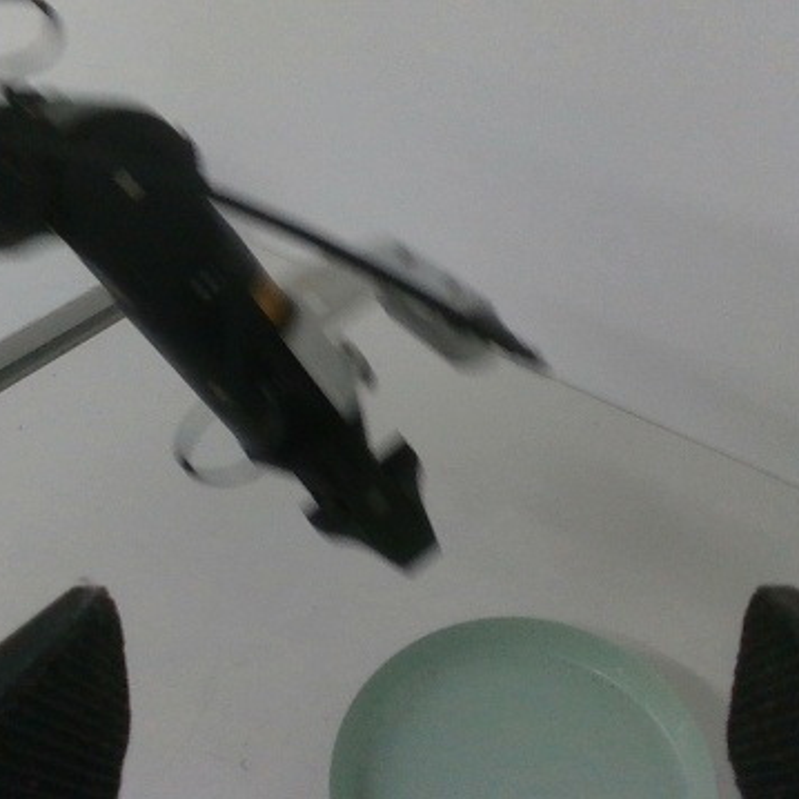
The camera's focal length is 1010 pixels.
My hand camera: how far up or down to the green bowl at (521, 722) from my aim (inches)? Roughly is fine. Down 11 inches
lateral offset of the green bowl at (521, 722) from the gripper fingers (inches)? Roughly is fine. Right 3 inches
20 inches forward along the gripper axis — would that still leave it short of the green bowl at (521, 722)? No
